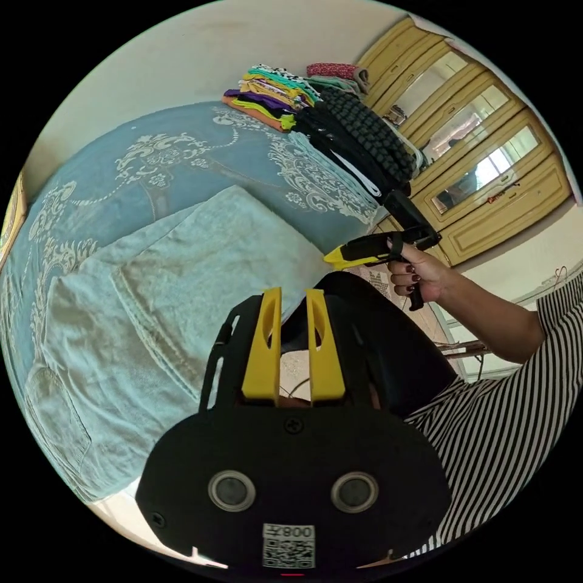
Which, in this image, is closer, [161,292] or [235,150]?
[161,292]

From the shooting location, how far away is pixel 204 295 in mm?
286

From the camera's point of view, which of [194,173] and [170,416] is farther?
[194,173]

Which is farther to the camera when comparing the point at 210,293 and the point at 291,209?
the point at 291,209

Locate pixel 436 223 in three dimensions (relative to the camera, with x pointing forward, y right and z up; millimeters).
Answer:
(1501, 1668, 854)

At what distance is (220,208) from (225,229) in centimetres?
6.2

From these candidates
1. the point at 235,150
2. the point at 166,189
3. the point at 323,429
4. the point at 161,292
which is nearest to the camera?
the point at 323,429

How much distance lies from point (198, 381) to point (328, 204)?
2.055 feet

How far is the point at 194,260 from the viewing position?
0.298 meters

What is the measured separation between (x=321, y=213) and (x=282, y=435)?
577 millimetres

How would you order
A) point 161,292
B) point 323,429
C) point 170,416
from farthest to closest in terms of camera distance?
point 161,292 → point 170,416 → point 323,429

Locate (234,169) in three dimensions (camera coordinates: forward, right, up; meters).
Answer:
(0.448, -0.202, 0.410)

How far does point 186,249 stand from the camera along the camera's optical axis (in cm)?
29.8

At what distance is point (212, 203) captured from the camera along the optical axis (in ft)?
1.122

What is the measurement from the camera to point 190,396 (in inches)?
8.88

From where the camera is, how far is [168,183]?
0.347 meters

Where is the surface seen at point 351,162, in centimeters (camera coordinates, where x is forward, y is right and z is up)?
(57.7, 23.8, 56.8)

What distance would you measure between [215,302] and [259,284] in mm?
93

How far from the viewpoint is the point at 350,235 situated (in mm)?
536

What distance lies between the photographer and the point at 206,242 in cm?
31.8

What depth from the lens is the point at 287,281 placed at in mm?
360

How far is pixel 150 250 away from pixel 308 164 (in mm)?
684

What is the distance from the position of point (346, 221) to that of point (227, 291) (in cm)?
47.2
